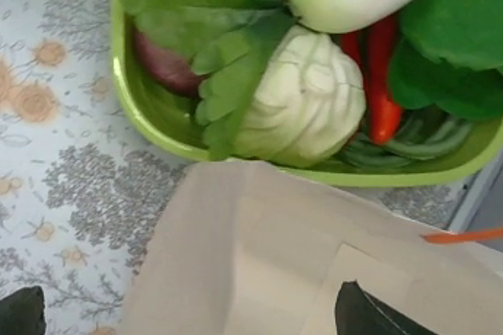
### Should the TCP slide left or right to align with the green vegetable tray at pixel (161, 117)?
left

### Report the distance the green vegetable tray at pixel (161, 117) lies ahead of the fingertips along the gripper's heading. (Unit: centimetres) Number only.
22.0

